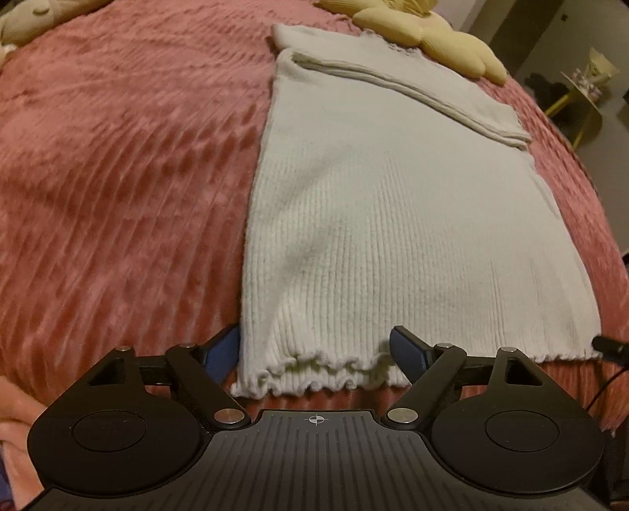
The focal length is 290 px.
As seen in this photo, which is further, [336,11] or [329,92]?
[336,11]

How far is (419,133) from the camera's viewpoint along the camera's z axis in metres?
0.272

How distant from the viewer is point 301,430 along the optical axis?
57 millimetres

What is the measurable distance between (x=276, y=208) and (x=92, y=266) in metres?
0.125

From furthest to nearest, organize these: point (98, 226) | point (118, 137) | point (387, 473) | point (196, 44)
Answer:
point (196, 44) → point (118, 137) → point (98, 226) → point (387, 473)

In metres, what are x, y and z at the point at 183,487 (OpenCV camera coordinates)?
(-0.024, 0.041, 0.037)

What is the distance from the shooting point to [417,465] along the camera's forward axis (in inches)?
1.76

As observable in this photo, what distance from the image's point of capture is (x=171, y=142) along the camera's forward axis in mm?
195

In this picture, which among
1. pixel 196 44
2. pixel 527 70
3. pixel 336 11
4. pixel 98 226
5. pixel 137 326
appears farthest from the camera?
pixel 527 70

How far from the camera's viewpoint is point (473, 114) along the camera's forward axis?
36.4cm

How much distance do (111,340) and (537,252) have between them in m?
0.361

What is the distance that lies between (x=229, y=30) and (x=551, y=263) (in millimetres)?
547

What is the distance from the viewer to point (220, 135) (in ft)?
0.682

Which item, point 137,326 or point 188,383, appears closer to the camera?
point 188,383

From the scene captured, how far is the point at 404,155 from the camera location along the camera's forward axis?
23.9cm

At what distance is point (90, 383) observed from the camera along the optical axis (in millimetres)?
63

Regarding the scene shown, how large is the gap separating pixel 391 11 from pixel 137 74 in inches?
20.85

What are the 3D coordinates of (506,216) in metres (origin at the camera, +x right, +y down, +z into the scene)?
(0.192, -0.043, 0.247)

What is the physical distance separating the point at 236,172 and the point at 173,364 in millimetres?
146

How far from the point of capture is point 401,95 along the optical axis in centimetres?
31.6

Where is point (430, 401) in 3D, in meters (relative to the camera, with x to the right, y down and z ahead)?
(0.030, 0.037, 0.066)

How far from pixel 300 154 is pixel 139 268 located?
128mm

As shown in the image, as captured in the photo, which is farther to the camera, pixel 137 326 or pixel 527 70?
pixel 527 70
